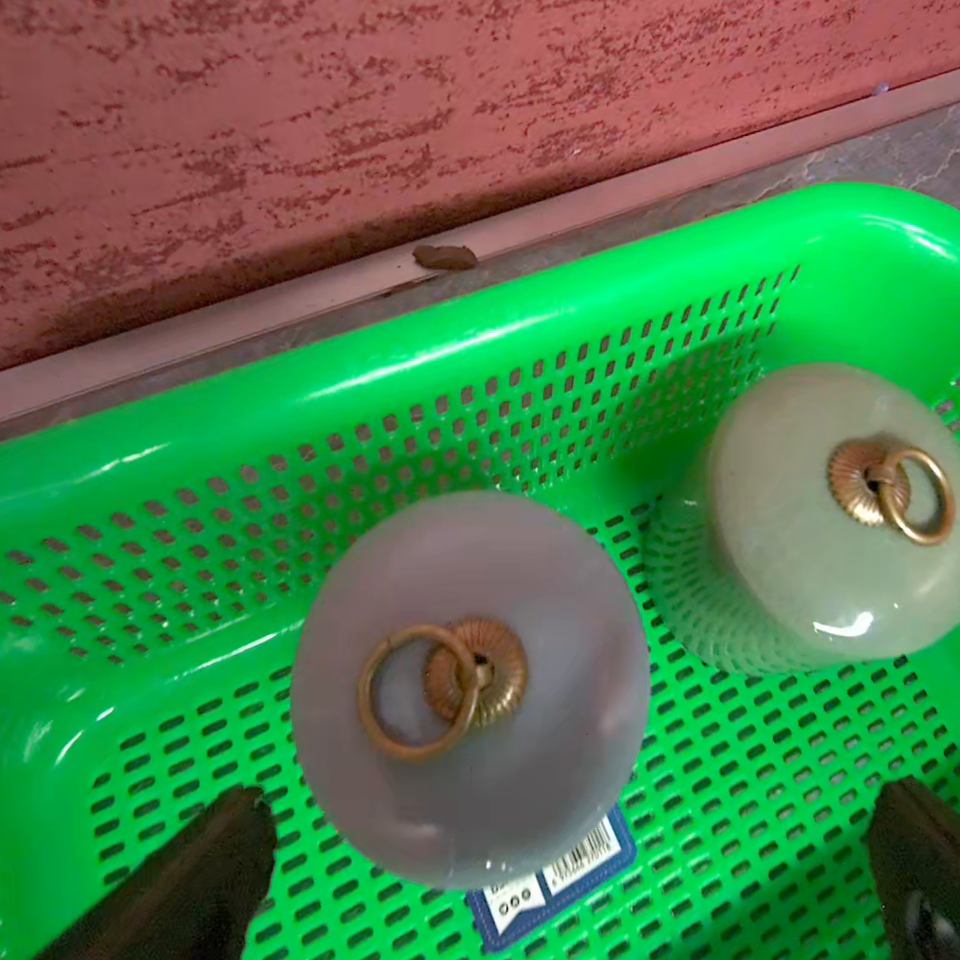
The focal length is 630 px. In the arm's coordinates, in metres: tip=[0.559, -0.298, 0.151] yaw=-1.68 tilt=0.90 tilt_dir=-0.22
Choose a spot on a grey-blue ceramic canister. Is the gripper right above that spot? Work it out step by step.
Grey-blue ceramic canister: at (473, 687)
Going straight down, the gripper lands at: (545, 799)
Error right in the picture ≈ -0.015 m
Error up in the picture ≈ 0.019 m
Picture right, in the arm's axes = (cos(yaw), sin(yaw)) = (cos(-1.68), sin(-1.68)) = (-0.109, -0.994)
Picture up, in the arm's axes = (-sin(yaw), cos(yaw)) = (0.994, -0.109)
Move = error right × picture right + error up × picture up = -0.015 × (-0.109, -0.994) + 0.019 × (0.994, -0.109) = (0.021, 0.013) m
Target = tip + move = (0.559, -0.298) + (0.021, 0.013) = (0.580, -0.285) m
Length of the move = √(0.021² + 0.013²) = 0.025 m
Lined up (within 0.02 m)? 0.025 ≥ 0.02, so no
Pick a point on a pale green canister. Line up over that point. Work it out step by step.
Pale green canister: at (833, 503)
Going straight down, the gripper lands at: (545, 799)
Error right in the picture ≈ 0.073 m
Error up in the picture ≈ 0.062 m
Picture right, in the arm's axes = (cos(yaw), sin(yaw)) = (cos(-1.68), sin(-1.68)) = (-0.109, -0.994)
Picture up, in the arm's axes = (-sin(yaw), cos(yaw)) = (0.994, -0.109)
Move = error right × picture right + error up × picture up = 0.073 × (-0.109, -0.994) + 0.062 × (0.994, -0.109) = (0.054, -0.079) m
Target = tip + move = (0.559, -0.298) + (0.054, -0.079) = (0.613, -0.377) m
Length of the move = √(0.054² + (-0.079)²) = 0.096 m
Lined up already (within 0.02 m)? 0.096 ≥ 0.02, so no
